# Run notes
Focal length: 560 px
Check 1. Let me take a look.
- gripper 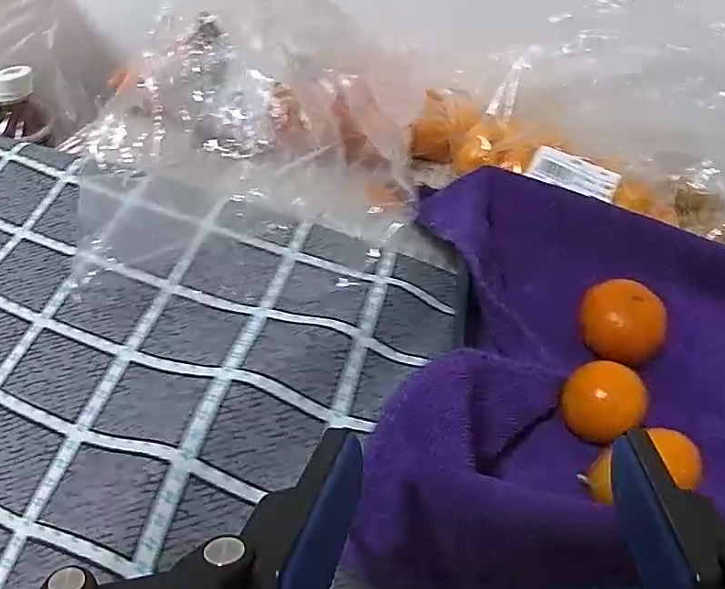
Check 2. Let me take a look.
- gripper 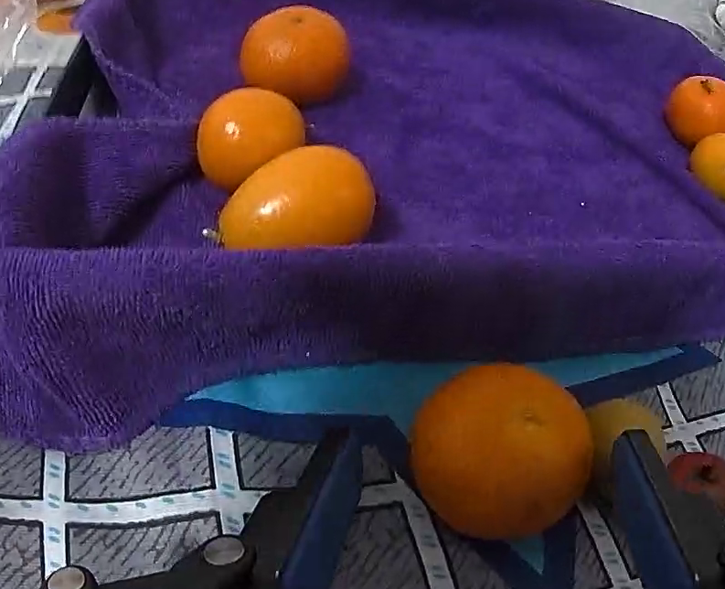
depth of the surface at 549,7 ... 274 millimeters
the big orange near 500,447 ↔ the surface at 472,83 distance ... 187 millimeters
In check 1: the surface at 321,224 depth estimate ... 277 millimeters
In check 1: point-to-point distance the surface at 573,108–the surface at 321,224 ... 212 millimeters
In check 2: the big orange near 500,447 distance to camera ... 106 millimeters
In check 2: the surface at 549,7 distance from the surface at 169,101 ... 218 millimeters
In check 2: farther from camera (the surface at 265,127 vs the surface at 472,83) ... The surface at 472,83
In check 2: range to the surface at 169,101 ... 172 millimeters
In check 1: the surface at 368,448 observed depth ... 166 millimeters
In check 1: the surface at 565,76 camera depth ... 359 millimeters
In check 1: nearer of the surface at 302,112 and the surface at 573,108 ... The surface at 302,112
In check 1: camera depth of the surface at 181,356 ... 202 millimeters
